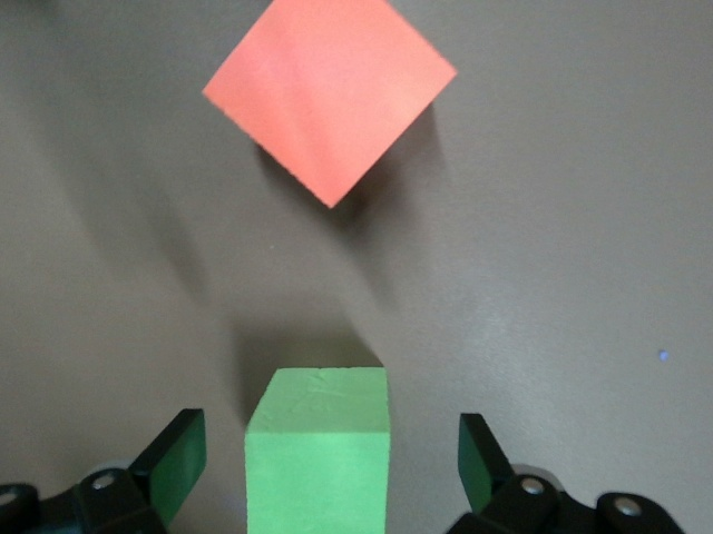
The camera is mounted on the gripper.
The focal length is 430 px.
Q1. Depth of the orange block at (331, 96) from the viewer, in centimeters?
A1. 14.4

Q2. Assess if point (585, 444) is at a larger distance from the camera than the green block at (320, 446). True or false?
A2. True

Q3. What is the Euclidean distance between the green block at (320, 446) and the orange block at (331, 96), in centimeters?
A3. 13.2

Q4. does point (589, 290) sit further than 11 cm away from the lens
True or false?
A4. True

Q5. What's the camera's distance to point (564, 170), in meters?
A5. 0.204

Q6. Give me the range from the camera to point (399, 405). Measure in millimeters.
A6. 235

